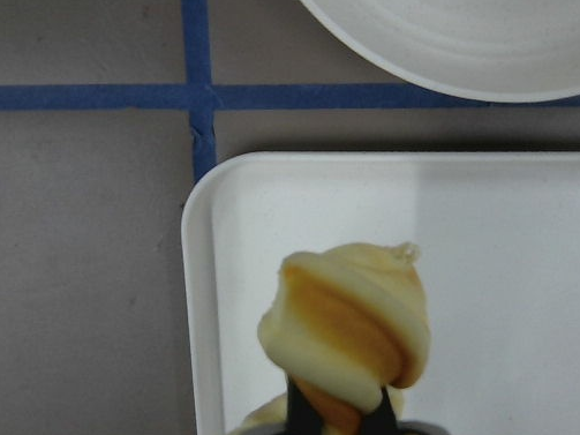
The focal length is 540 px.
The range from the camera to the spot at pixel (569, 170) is 214 millimetres.
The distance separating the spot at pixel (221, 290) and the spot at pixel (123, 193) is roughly 59 millimetres.
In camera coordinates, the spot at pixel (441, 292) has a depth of 234 millimetres.
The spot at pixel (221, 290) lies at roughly 236 millimetres from the camera.
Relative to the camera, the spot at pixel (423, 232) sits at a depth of 225 millimetres.
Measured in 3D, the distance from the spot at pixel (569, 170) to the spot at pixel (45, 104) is 211 millimetres.
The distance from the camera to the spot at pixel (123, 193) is 225 millimetres.
